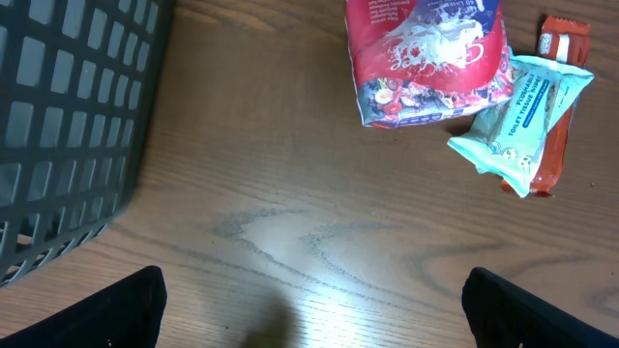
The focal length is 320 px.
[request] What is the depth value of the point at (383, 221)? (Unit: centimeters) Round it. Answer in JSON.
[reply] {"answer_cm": 34}
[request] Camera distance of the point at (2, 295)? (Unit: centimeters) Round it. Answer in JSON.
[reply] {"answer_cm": 37}
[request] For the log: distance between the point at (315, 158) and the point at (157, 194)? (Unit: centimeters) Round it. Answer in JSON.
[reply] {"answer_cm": 18}
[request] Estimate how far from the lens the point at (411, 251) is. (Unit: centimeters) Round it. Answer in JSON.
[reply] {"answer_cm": 34}
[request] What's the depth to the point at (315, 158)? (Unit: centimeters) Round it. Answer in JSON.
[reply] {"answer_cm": 34}
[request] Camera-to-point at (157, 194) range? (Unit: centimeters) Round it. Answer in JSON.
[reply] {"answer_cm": 35}
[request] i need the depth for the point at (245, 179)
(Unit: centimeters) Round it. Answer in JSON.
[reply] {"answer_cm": 34}
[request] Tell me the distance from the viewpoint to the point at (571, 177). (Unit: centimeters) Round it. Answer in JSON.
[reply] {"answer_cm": 32}
